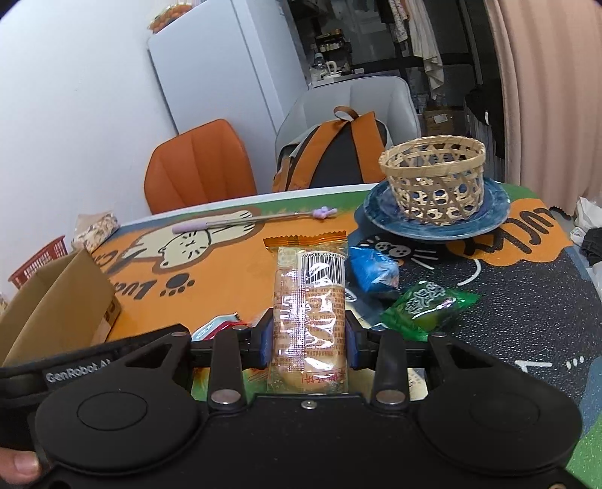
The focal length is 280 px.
Prompt: Estimate the real-world distance between pixel 290,306 and pixel 167,199. Use centimetres. Reply in plain English.
Response: In the real scene, pixel 290,306 and pixel 167,199 are separated by 110.6 centimeters, point to point.

Prompt: Taking depth into account, what's the distance between pixel 244,111 and pixel 180,173 (centimetres)? Reply in plain English.
Response: The segment joining pixel 244,111 and pixel 180,173 has a length of 36.5 centimeters.

Prompt: Which of pixel 180,173 or pixel 389,19 is the shorter distance from the camera? Reply in plain English.
Response: Comparing how far pixel 180,173 and pixel 389,19 are from the camera, the nearer is pixel 180,173.

Prompt: At what distance from the camera does pixel 271,220 appear (centimetres)? Reply in plain English.
Response: The camera sees pixel 271,220 at a depth of 40.4 centimeters.

Prompt: For the log: distance between pixel 271,220 and pixel 389,19 (centimetres)? Reply in plain English.
Response: distance from pixel 271,220 to pixel 389,19 is roughly 230.4 centimeters

Prompt: hey which is further back, pixel 396,66 or pixel 290,306
Reply in plain English.
Response: In terms of distance to the camera, between pixel 396,66 and pixel 290,306 the larger belongs to pixel 396,66.

